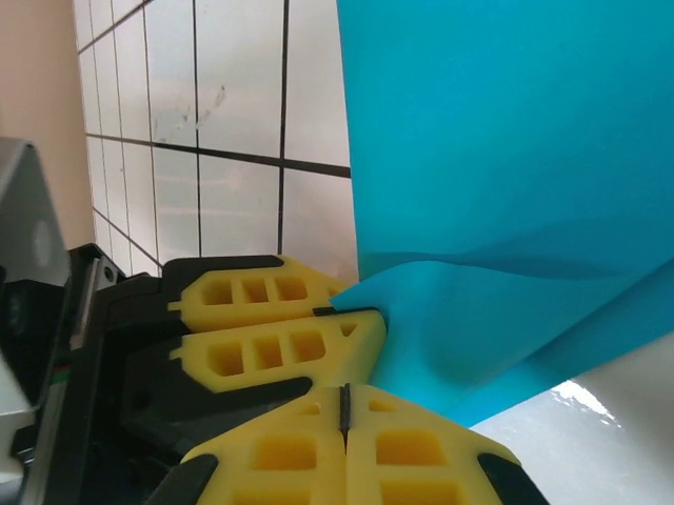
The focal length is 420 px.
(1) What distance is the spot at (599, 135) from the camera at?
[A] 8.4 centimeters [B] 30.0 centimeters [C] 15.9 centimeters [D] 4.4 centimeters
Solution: A
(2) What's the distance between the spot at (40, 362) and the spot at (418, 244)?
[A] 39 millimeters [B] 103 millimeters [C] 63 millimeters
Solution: B
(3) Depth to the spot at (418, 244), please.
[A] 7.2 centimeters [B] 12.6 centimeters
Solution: B
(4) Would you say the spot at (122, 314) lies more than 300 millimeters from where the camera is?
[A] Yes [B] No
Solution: B
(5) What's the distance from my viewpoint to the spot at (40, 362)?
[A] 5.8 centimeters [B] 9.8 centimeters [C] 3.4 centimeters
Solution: B
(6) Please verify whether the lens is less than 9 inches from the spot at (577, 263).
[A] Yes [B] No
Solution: A
